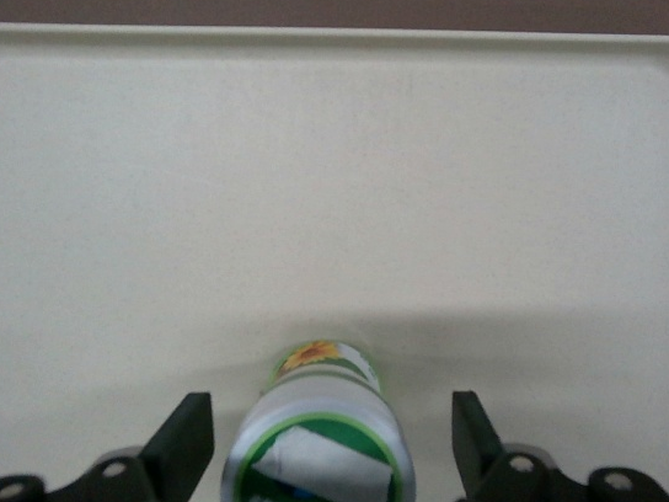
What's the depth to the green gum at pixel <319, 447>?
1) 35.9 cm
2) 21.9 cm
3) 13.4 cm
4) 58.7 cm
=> 3
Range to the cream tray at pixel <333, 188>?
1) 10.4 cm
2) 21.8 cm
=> 2
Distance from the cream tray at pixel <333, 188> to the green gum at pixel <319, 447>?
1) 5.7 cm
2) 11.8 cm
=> 2
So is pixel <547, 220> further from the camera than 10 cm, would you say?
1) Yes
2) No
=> 1
